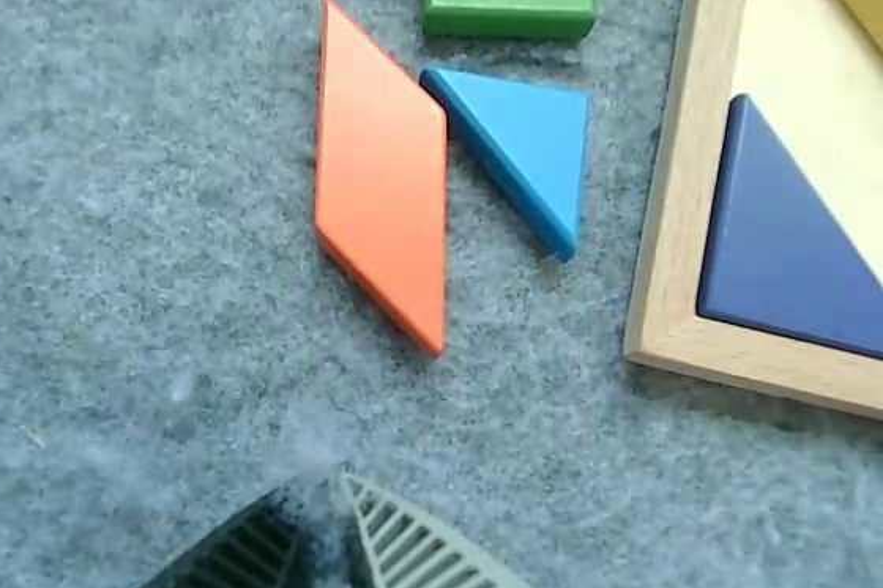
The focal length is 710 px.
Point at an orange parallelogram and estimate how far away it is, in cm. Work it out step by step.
Pixel: (380, 161)
Edge pixels: (317, 178), (445, 178)
Size in the image = 445 - 317 = 128 px
True size ≈ 2.4 cm
Depth = focal length * true size / size in the image = 710 * 2.4 / 128 = 13.3 cm
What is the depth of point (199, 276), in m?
0.141
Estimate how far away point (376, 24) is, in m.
0.151
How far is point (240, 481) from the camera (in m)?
0.136
